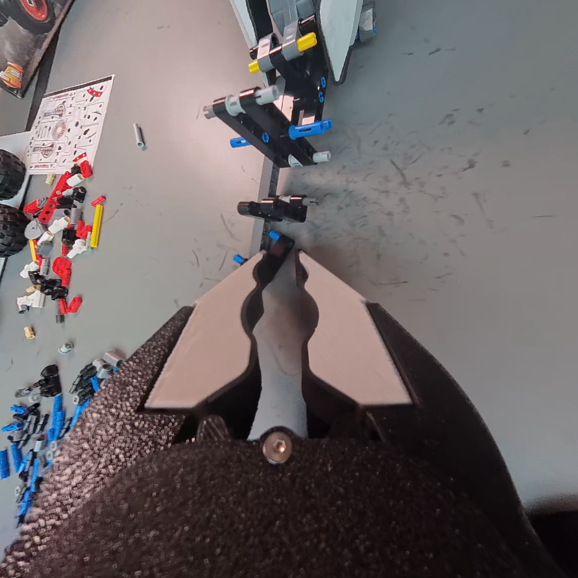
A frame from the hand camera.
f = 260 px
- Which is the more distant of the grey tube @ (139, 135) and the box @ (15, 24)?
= box
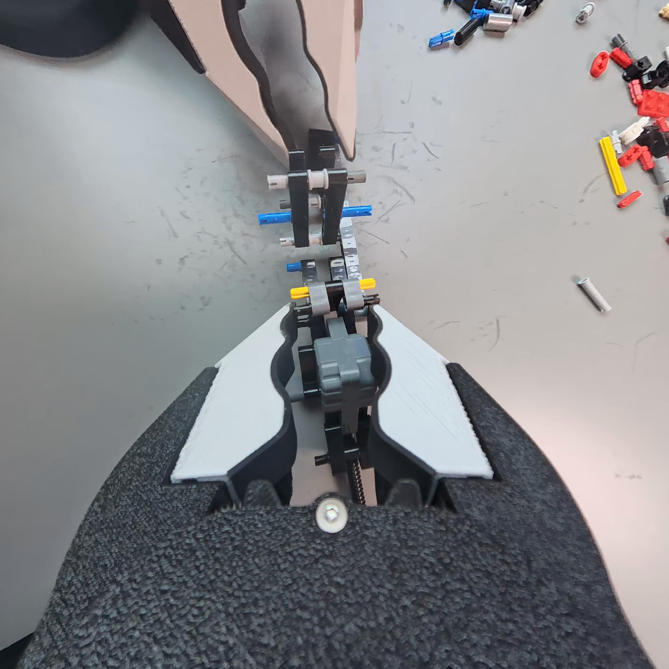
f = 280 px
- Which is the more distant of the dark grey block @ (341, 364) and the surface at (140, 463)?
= dark grey block @ (341, 364)
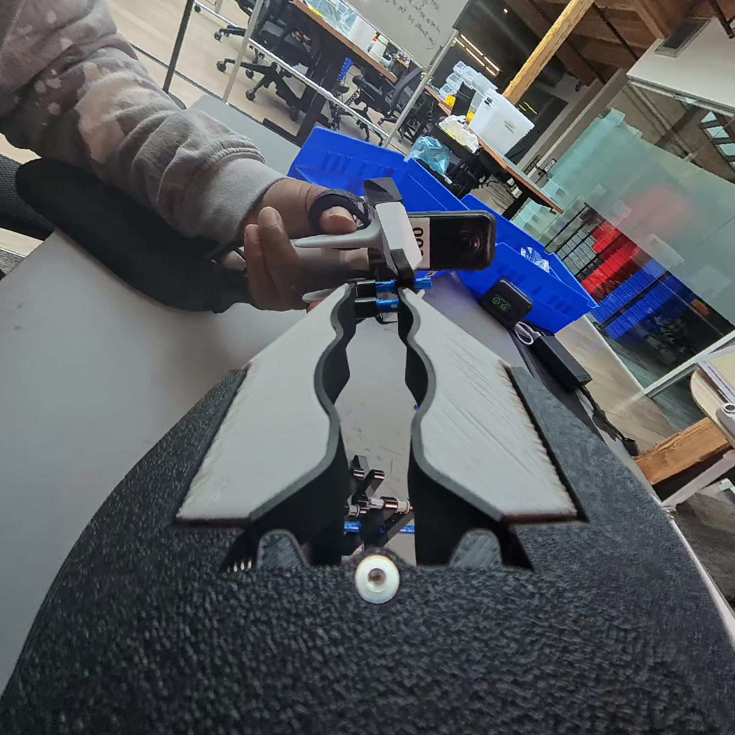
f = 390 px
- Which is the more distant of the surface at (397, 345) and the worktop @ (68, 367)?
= surface at (397, 345)
